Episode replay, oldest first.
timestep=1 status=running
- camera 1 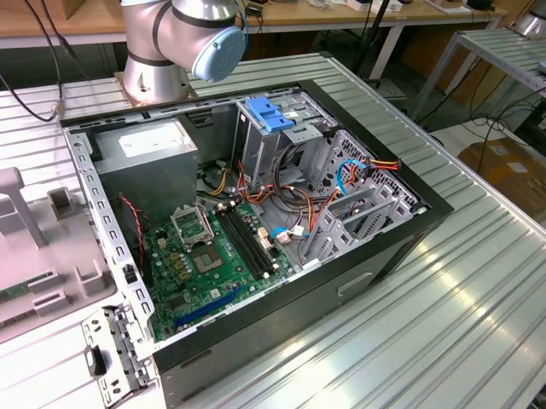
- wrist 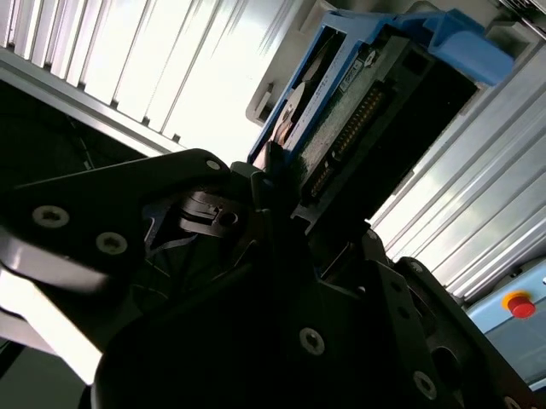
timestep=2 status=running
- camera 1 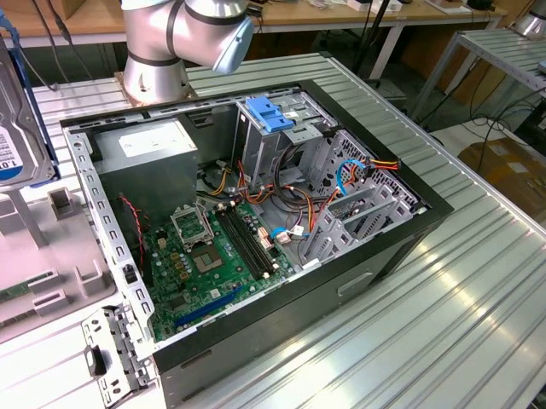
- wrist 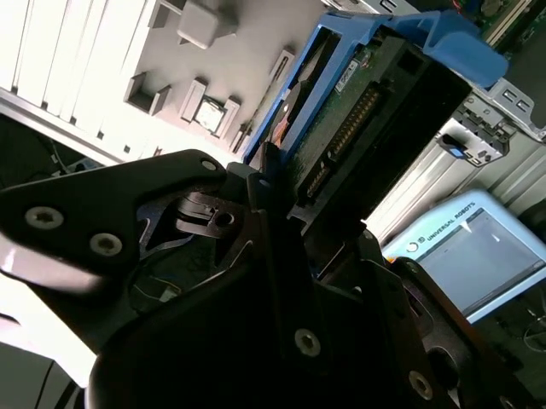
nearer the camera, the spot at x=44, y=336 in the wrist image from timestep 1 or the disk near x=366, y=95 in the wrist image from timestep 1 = spot at x=44, y=336 in the wrist image from timestep 1
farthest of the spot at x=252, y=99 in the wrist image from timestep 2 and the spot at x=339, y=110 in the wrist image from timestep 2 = spot at x=252, y=99 in the wrist image from timestep 2
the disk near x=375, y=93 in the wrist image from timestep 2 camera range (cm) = 10
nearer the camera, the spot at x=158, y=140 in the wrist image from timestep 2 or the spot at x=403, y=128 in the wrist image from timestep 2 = spot at x=403, y=128 in the wrist image from timestep 2
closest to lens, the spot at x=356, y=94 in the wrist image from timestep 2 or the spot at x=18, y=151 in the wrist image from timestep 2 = spot at x=356, y=94 in the wrist image from timestep 2
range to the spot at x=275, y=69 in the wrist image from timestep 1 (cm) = 36
